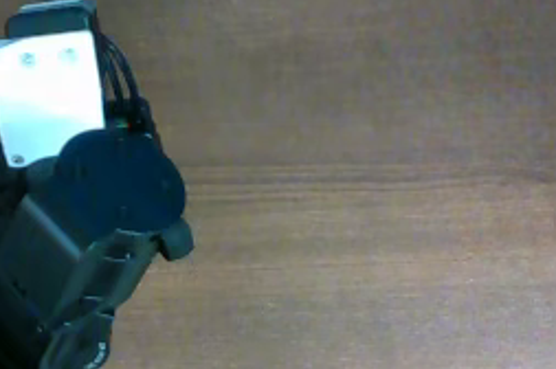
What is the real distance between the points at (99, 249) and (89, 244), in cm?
1.4
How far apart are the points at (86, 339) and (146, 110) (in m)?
0.128
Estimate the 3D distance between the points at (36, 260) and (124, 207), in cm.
4.1
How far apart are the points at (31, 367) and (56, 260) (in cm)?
6.6
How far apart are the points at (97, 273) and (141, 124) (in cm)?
12.0
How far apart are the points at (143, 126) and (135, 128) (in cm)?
0.5
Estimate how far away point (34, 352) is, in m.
0.425
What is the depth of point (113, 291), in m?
0.424
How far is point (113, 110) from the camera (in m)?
0.515
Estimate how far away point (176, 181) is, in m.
0.419
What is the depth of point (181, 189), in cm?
41.6
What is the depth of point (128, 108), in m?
0.514
